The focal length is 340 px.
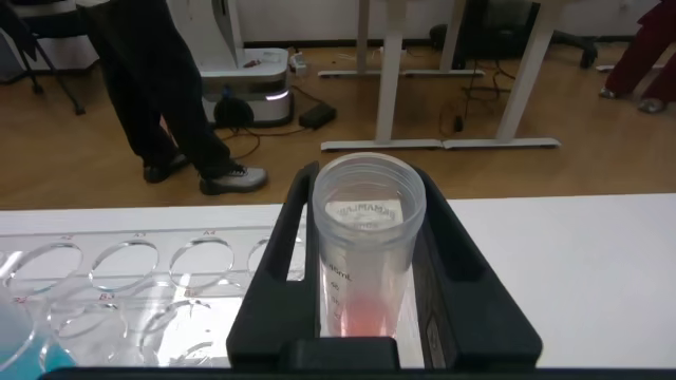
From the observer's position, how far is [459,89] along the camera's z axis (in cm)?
223.8

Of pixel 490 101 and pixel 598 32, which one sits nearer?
pixel 490 101

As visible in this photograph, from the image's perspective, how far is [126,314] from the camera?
0.17 m

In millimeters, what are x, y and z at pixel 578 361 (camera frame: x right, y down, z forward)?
(141, 99, 193)

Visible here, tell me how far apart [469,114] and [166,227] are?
1.99 meters

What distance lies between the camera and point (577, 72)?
8.116ft

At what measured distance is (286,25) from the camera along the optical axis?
2.85 meters

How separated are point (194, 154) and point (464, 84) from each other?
184.3cm

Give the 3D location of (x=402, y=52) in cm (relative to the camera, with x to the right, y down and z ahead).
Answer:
(58.6, -113.4, 282.3)

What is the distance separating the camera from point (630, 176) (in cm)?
150.4

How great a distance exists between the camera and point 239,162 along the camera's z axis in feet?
5.16

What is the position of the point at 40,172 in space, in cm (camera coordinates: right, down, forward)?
(-131.3, -7.3, 152.0)

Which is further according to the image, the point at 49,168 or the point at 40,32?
the point at 40,32

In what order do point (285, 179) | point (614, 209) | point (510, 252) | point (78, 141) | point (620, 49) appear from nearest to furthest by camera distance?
point (510, 252), point (614, 209), point (285, 179), point (78, 141), point (620, 49)

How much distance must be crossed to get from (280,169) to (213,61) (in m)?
0.66

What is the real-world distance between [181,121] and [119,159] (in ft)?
2.24

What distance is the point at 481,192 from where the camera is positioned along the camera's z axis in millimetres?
1413

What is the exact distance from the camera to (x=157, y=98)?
1.07 metres

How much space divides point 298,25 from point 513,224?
2970 millimetres

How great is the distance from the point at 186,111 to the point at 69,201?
709 millimetres

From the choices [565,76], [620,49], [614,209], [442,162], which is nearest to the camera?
[614,209]

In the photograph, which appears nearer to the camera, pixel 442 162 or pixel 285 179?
pixel 285 179

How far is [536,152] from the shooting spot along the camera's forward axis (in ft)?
5.42
